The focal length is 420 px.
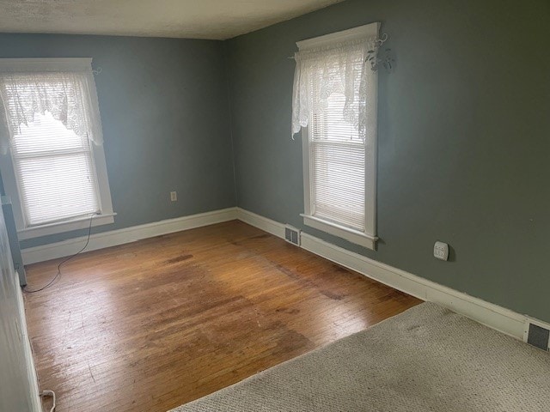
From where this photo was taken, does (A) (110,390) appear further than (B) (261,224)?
No

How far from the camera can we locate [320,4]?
10.7 feet

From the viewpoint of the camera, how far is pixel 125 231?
183 inches

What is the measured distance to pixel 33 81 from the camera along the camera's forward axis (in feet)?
12.6

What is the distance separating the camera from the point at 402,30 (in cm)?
284

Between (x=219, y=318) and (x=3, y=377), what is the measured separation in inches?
77.6

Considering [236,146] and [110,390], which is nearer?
[110,390]

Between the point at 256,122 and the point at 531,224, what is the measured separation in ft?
9.88

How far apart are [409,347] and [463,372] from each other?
0.32 m

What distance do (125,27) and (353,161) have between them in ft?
7.87

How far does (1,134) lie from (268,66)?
2.57 meters

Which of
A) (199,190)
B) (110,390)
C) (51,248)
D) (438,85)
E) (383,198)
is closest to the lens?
(110,390)

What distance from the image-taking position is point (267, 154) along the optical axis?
4.57m

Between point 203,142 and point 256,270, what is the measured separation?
196 cm

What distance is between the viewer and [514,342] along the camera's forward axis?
244 cm

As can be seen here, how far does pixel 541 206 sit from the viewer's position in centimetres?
228

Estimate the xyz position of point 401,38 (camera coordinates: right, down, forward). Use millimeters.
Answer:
(867, -1149, 2855)

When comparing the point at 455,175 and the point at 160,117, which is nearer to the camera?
the point at 455,175

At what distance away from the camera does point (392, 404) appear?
2.01 m

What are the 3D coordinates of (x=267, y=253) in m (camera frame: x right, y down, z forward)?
(-0.07, 0.47, 4.14)

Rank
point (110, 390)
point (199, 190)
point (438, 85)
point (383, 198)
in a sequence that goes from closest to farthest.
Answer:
point (110, 390), point (438, 85), point (383, 198), point (199, 190)

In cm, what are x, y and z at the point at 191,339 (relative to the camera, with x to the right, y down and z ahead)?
(-54, 86, 269)

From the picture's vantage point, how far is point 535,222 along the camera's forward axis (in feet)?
7.63
